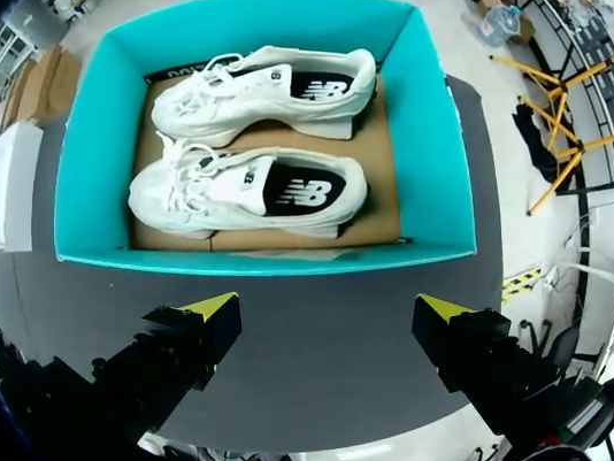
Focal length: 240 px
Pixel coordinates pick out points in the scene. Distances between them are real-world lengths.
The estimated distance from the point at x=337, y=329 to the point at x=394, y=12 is forty-three centimetres.
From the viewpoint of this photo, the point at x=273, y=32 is twenty-three centimetres away.
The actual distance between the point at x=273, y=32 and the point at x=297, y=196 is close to twenty-two centimetres.
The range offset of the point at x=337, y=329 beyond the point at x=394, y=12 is fourteen centimetres.
